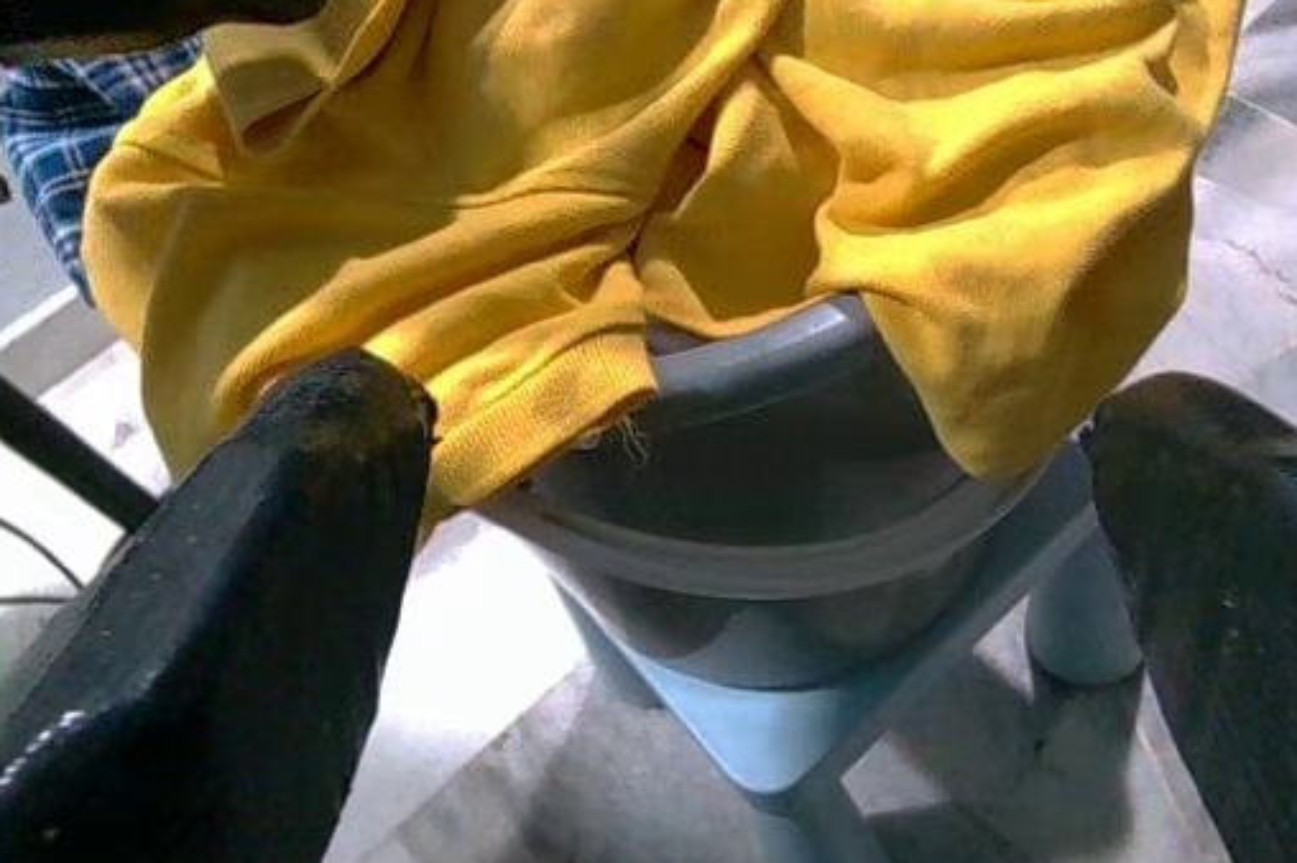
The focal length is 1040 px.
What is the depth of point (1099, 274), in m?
0.239
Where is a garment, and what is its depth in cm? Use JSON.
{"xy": [59, 111], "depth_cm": 34.0}
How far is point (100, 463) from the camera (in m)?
0.843
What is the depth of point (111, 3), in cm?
22.6
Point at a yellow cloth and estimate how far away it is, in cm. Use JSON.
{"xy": [700, 60], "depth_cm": 25.9}
